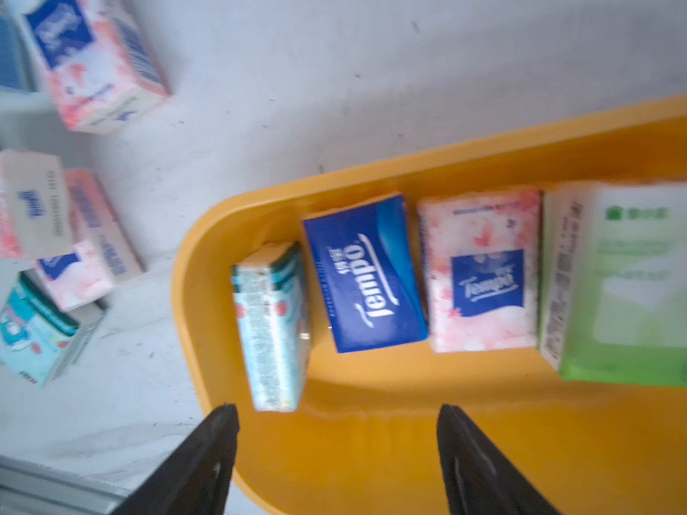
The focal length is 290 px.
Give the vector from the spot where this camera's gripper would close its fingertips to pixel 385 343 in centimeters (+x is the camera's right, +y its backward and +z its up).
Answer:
(2.4, -5.9, 0.8)

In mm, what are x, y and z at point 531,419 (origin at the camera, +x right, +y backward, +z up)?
(116, -181, -93)

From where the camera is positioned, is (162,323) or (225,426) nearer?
(225,426)

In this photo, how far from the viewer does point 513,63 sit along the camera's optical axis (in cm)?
14.1

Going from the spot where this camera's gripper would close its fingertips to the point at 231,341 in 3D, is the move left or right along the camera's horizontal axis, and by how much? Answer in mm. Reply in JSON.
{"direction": "left", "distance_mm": 59}

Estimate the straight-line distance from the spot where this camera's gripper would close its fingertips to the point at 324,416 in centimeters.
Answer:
12.1

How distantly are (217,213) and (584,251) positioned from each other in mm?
139

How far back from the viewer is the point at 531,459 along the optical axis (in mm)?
164

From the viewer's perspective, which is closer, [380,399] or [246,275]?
[246,275]

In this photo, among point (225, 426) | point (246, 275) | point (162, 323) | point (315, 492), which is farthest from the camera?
point (162, 323)

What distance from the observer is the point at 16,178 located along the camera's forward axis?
0.145 metres

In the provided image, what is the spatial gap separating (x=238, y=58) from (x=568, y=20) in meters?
0.162

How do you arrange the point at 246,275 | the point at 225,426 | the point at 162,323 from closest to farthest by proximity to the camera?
the point at 225,426, the point at 246,275, the point at 162,323

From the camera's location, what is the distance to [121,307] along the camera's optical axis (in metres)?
0.207

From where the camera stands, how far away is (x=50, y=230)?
15.9cm

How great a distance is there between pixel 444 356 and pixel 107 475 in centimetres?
31.2

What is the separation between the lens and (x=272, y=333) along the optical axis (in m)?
0.138

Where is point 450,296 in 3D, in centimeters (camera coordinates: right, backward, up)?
(5.1, -14.1, -1.8)

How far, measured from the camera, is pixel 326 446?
0.186 metres

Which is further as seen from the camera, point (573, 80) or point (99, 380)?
point (99, 380)

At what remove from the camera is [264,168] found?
0.554 ft

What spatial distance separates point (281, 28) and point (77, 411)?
1.043ft

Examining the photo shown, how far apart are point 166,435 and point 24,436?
0.500 ft

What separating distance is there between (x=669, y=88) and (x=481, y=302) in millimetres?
125

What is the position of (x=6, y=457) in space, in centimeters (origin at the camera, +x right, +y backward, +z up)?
(-32.6, -27.1, -18.1)

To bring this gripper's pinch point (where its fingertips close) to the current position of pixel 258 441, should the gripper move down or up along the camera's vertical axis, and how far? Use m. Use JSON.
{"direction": "down", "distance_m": 0.048}

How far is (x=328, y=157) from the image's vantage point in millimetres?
163
